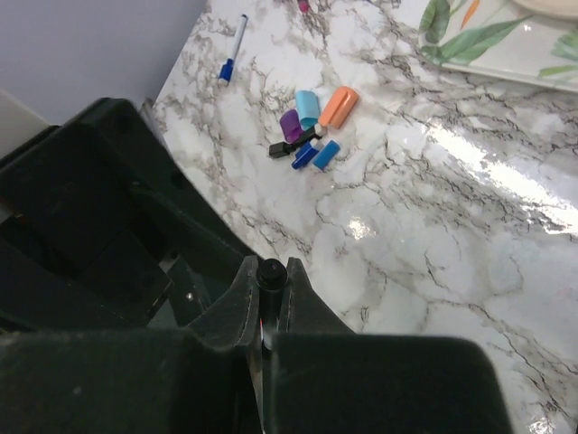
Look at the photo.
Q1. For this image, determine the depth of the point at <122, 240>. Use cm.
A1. 16.7 centimeters.

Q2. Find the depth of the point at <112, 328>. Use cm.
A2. Depth: 13.3 centimeters.

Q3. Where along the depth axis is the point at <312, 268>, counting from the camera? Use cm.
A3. Maybe 35.6 centimeters.

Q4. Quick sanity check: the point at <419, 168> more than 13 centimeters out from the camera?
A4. yes

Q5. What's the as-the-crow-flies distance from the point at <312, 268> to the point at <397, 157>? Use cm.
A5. 13.4 centimeters or so.

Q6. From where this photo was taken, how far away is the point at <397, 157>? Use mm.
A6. Roughly 315 millimeters from the viewpoint.

